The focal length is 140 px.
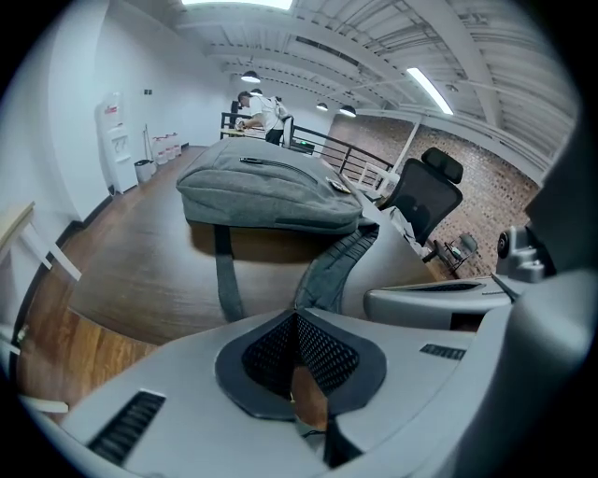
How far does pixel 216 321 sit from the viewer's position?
0.506 feet

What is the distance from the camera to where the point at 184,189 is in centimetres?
21.0

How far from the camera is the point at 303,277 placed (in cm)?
23.7

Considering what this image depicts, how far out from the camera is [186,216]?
0.244 m

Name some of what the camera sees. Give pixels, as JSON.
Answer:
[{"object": "person", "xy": [258, 108]}, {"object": "backpack", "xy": [272, 191]}]

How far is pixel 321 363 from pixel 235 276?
17.6 cm

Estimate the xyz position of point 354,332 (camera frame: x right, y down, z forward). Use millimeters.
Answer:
(33, 53, 67)

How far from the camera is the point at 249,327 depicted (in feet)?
0.258

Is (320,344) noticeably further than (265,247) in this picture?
No

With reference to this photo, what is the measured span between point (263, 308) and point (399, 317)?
16.5cm

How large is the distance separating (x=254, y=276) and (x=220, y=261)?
0.062 meters

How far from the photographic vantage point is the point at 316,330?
0.257 ft

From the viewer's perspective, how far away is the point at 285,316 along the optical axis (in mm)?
94

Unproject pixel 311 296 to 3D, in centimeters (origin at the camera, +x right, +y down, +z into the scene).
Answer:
(2.5, 8.9, 20.9)

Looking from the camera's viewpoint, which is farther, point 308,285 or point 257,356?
point 308,285

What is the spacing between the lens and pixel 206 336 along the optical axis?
64 millimetres
